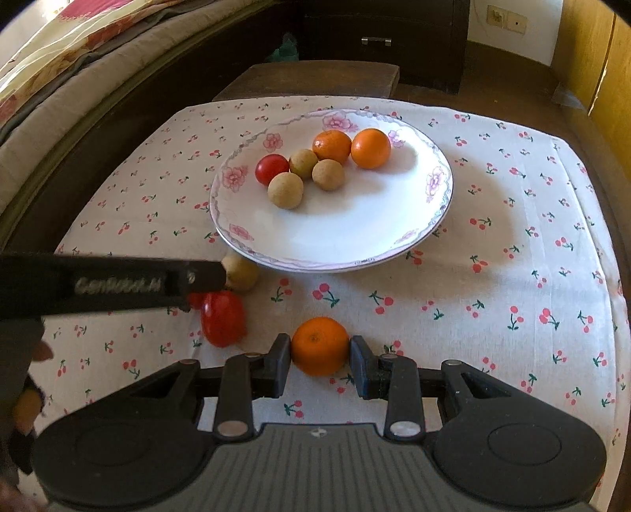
Question: Give me the depth of the spot at x=116, y=365. Tell me briefly.
Answer: Looks like 18cm.

Question: Find the depth of the spot at x=493, y=288. Tell me briefly.
Answer: 18cm, roughly.

Question: Give me the range from the camera to the spot at x=540, y=232. Answer in a sentence.
Answer: I'd say 19cm.

Question: Can you see whether the spot at x=272, y=42 or the spot at x=432, y=425 is farther from the camera? Tell me briefly.
Answer: The spot at x=272, y=42, I'd say.

Question: Is the distance from the camera to the spot at x=239, y=317 greater than the distance to the spot at x=358, y=38?
Answer: No

Question: Estimate, in the real 3D scene, the distance from the spot at x=239, y=317 to the spot at x=540, y=232. Tell me briefly.
Answer: Around 24cm, point to point.

